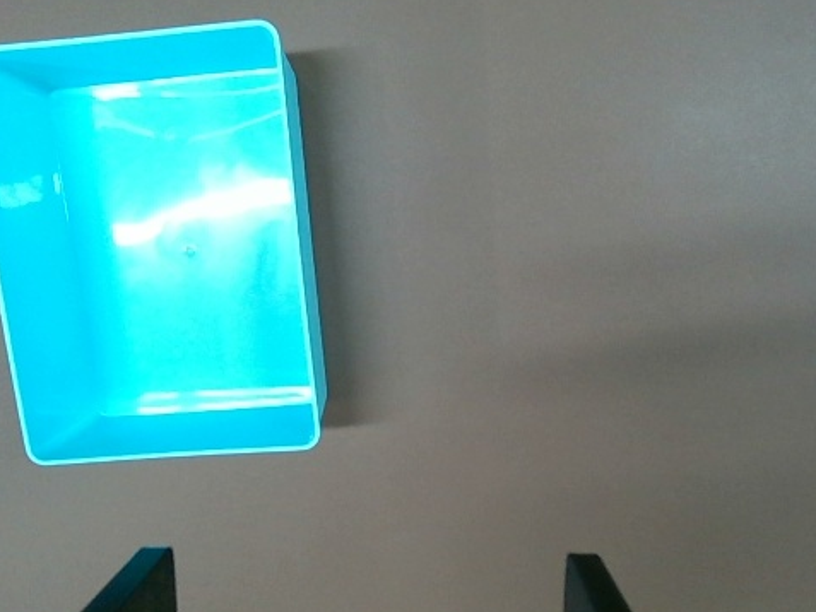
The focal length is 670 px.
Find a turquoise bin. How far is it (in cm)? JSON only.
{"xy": [139, 161], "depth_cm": 58.4}
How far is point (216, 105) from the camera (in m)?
0.574
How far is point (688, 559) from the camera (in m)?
0.635
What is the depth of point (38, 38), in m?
0.569
